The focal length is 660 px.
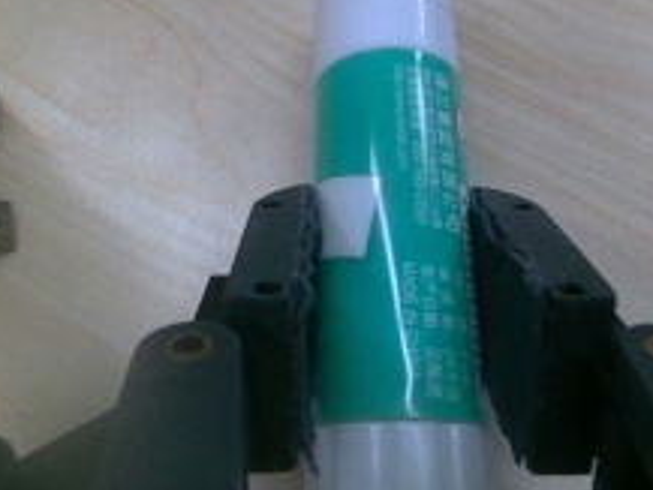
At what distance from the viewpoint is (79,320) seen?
114mm

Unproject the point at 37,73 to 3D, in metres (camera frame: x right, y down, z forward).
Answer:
(-0.060, -0.036, 0.134)

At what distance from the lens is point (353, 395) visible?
0.272ft

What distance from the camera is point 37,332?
11.3 cm

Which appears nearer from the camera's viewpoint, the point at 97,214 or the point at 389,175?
the point at 389,175

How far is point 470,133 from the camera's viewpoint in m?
0.127

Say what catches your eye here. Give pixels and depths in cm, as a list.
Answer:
- glue stick (389,235): 8.8 cm

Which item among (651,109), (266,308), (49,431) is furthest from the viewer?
(651,109)

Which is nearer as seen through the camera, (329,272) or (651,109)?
(329,272)

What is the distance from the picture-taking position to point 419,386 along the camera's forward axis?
0.082 meters

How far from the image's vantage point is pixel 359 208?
9.0cm

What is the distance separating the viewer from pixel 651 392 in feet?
0.208

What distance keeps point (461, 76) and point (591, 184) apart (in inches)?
1.33

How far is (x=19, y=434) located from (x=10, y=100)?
0.218 ft

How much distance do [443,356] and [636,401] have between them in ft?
0.080

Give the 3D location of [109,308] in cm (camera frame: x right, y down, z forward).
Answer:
(-3.7, 1.1, 11.4)

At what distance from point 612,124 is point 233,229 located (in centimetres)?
7.7

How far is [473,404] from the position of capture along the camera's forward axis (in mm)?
84
